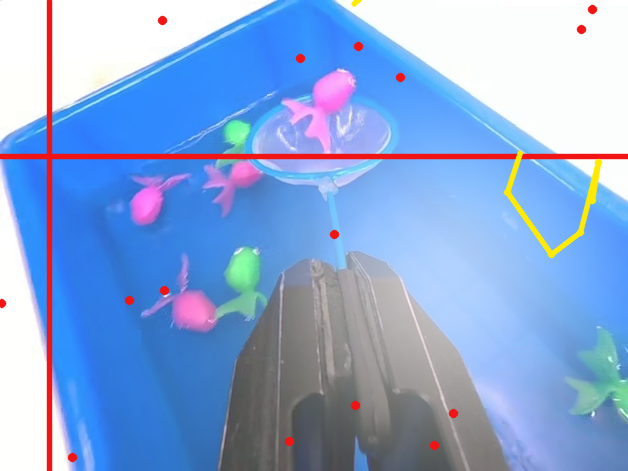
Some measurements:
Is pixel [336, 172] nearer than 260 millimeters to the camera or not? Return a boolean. True
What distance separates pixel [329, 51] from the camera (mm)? The depth is 247 millimeters.
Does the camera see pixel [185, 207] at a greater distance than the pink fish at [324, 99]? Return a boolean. True
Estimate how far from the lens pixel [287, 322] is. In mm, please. Around 64 millimeters.
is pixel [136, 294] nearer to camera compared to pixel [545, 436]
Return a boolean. False
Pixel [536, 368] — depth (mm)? About 157 millimeters.
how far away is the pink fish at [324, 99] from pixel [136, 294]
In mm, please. Close to 142 millimeters.
